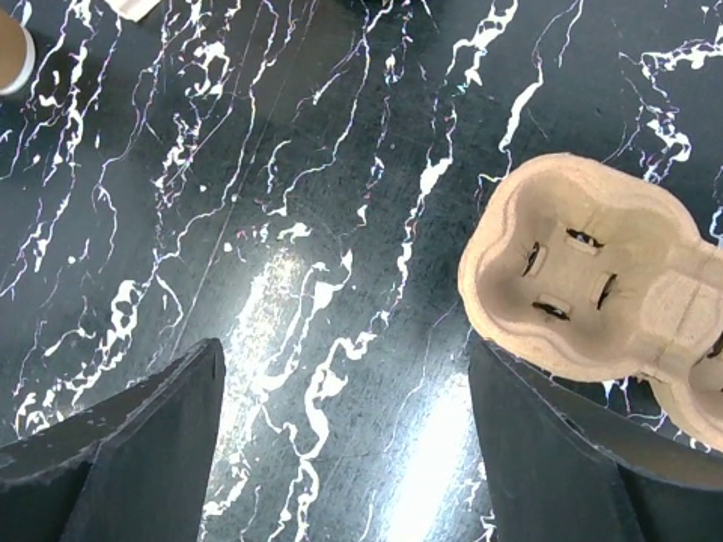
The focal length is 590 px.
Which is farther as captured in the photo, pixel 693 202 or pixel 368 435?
pixel 368 435

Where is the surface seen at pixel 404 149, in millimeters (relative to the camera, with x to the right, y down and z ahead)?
(29, -82, 400)

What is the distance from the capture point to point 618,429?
0.09m

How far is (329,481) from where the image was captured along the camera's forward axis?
1.320 ft

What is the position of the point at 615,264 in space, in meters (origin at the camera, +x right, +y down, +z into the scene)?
(0.142, -0.004, 0.332)

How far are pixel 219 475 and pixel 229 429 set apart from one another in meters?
0.03

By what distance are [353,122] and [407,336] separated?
0.15 meters

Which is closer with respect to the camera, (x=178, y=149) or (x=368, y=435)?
(x=368, y=435)

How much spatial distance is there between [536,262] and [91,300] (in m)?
0.33

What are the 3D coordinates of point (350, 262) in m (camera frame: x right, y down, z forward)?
(-0.008, -0.006, 0.406)

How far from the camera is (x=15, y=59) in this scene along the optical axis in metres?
0.46

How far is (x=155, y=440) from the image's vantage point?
0.10 m

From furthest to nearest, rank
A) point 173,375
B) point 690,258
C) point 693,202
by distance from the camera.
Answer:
point 693,202, point 690,258, point 173,375

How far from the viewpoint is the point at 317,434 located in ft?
1.33

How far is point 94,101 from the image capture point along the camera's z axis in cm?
46.4

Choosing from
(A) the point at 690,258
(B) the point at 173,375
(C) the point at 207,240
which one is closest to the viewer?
(B) the point at 173,375

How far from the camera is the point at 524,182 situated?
1.004ft

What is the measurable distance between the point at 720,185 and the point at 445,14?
20.5cm

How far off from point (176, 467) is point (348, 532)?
324 millimetres

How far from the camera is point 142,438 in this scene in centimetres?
9.0

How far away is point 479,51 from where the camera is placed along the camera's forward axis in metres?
0.39

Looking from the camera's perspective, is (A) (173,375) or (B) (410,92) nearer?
(A) (173,375)

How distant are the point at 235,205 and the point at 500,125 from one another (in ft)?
0.63
